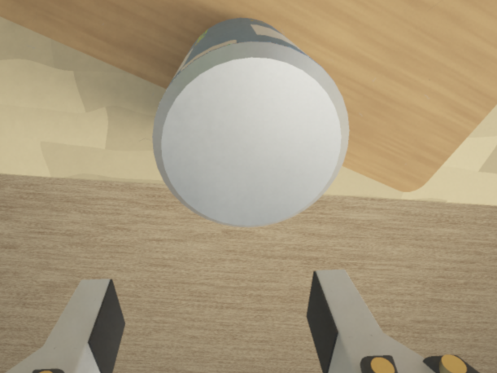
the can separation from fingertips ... 0.060 metres
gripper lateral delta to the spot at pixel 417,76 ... 0.130 metres right
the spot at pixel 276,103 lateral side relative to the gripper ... right
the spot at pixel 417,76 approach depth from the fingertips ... 0.147 metres
